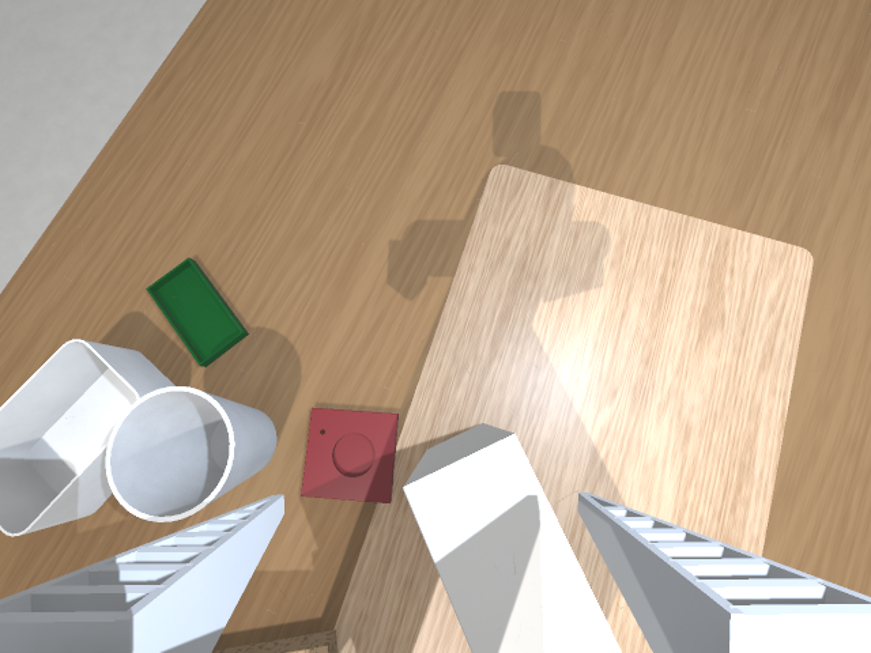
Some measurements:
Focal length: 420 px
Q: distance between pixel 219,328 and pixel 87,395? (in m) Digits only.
0.12
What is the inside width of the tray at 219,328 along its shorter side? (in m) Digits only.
0.04
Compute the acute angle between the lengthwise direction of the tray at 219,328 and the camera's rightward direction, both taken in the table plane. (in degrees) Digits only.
51
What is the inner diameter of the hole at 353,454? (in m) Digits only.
0.03
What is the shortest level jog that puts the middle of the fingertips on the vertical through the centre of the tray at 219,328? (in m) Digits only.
0.24
